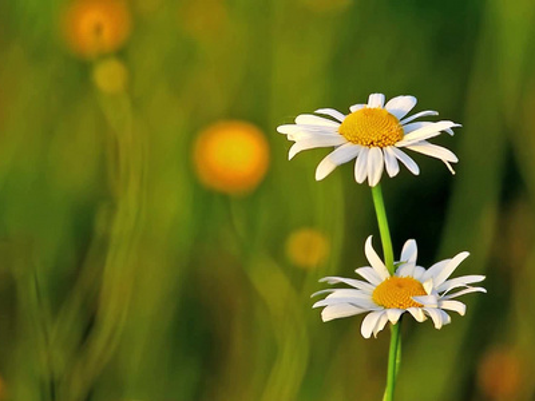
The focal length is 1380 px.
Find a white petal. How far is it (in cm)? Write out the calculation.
Location: (424, 131)
Endpoints: (396, 143), (459, 124)
Size in pixels = sqrt((459 - 396)^2 + (143 - 124)^2) = 66 px
Real size ≈ 1.7 cm
Depth = focal length * real size / size in pixels = 1380 * 1.7 / 66 = 35.5 cm
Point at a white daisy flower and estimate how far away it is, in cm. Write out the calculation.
Location: (369, 137)
Endpoints: (277, 130), (452, 134)
Size in pixels = sqrt((452 - 277)^2 + (134 - 130)^2) = 175 px
Real size ≈ 4.5 cm
Depth = focal length * real size / size in pixels = 1380 * 4.5 / 175 = 35.5 cm
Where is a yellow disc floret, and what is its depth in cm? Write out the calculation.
Location: (372, 127)
Endpoints: (340, 126), (403, 130)
Size in pixels = sqrt((403 - 340)^2 + (130 - 126)^2) = 63 px
Real size ≈ 1.6 cm
Depth = focal length * real size / size in pixels = 1380 * 1.6 / 63 = 35.0 cm
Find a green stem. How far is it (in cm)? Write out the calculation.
Location: (383, 226)
Endpoints: (376, 186), (391, 273)
Size in pixels = sqrt((391 - 376)^2 + (273 - 186)^2) = 88 px
Real size ≈ 2.1 cm
Depth = focal length * real size / size in pixels = 1380 * 2.1 / 88 = 32.9 cm
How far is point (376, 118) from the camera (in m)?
0.353
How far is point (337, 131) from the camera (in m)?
0.359
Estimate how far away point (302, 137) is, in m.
0.338
